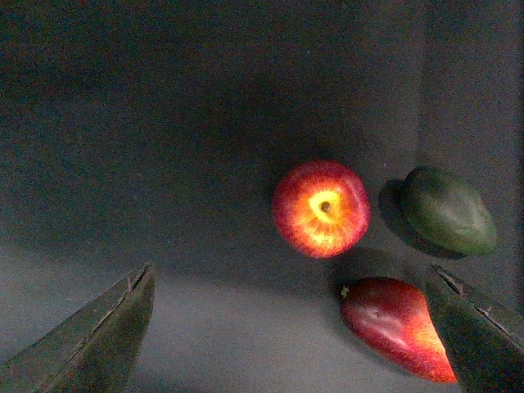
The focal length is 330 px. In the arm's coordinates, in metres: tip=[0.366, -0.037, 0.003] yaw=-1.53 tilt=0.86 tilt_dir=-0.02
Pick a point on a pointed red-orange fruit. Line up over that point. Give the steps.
Pointed red-orange fruit: pixel (393, 327)
Going straight down, the gripper lands at: (252, 300)
Offset right in the image ≈ 0.105 m
Offset up in the image ≈ -0.020 m
Image right, in the arm's axes = (cos(yaw), sin(yaw)) = (cos(-1.53), sin(-1.53)) = (0.041, -0.999)
Image up, in the arm's axes = (-sin(yaw), cos(yaw)) = (0.999, 0.041)
Move = offset right × image right + offset up × image up = 0.105 × (0.041, -0.999) + (-0.020) × (0.999, 0.041) = (-0.016, -0.106) m
Target = tip + move = (0.366, -0.037) + (-0.016, -0.106) = (0.350, -0.143) m
Distance to move = √((-0.016)² + (-0.106)²) = 0.107 m
Lined up before moving (within 0.02 m)? 0.107 ≥ 0.02, so no
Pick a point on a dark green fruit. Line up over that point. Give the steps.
Dark green fruit: pixel (448, 210)
Going straight down, the gripper lands at: (252, 300)
Offset right in the image ≈ 0.162 m
Offset up in the image ≈ 0.073 m
Image right, in the arm's axes = (cos(yaw), sin(yaw)) = (cos(-1.53), sin(-1.53)) = (0.041, -0.999)
Image up, in the arm's axes = (-sin(yaw), cos(yaw)) = (0.999, 0.041)
Move = offset right × image right + offset up × image up = 0.162 × (0.041, -0.999) + 0.073 × (0.999, 0.041) = (0.080, -0.159) m
Target = tip + move = (0.366, -0.037) + (0.080, -0.159) = (0.446, -0.196) m
Distance to move = √(0.080² + (-0.159)²) = 0.178 m
Lined up before moving (within 0.02 m)? 0.178 ≥ 0.02, so no
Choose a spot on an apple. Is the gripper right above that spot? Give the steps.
Apple: pixel (321, 209)
Going straight down, the gripper lands at: (252, 300)
Offset right in the image ≈ 0.049 m
Offset up in the image ≈ 0.067 m
Image right, in the arm's axes = (cos(yaw), sin(yaw)) = (cos(-1.53), sin(-1.53)) = (0.041, -0.999)
Image up, in the arm's axes = (-sin(yaw), cos(yaw)) = (0.999, 0.041)
Move = offset right × image right + offset up × image up = 0.049 × (0.041, -0.999) + 0.067 × (0.999, 0.041) = (0.069, -0.046) m
Target = tip + move = (0.366, -0.037) + (0.069, -0.046) = (0.435, -0.083) m
Distance to move = √(0.069² + (-0.046)²) = 0.083 m
Lined up (within 0.02 m)? 0.083 ≥ 0.02, so no
